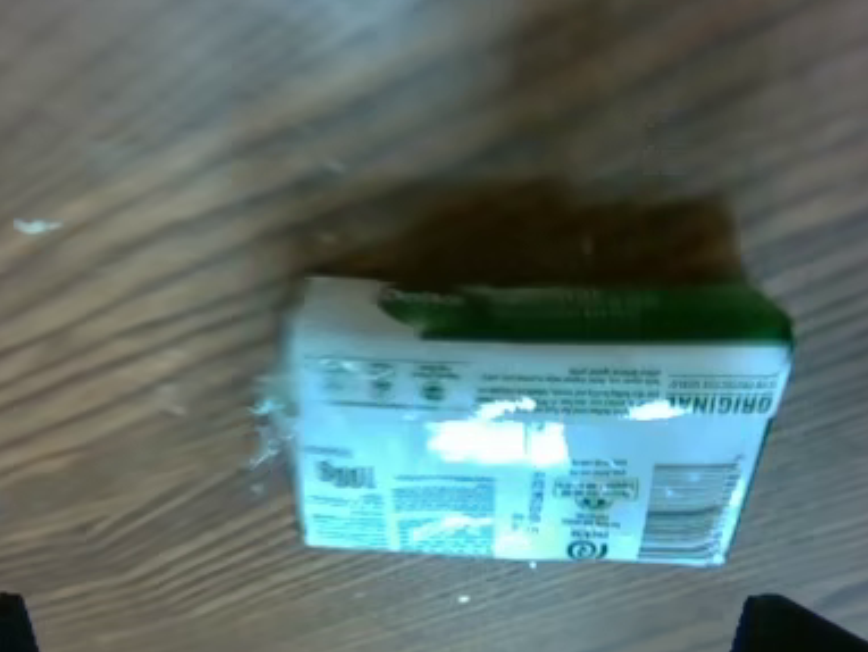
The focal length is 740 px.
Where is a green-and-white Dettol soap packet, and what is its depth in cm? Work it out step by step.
Position in the image: (537, 419)
Endpoints: (297, 416), (767, 427)
Apparent size = sqrt((767 - 297)**2 + (427 - 416)**2) = 470 px
True size ~ 8.1 cm
Distance from the camera = focal length * true size / apparent size = 740 * 8.1 / 470 = 12.8 cm
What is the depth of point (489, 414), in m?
0.129
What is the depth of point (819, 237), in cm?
13.5
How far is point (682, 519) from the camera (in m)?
0.136
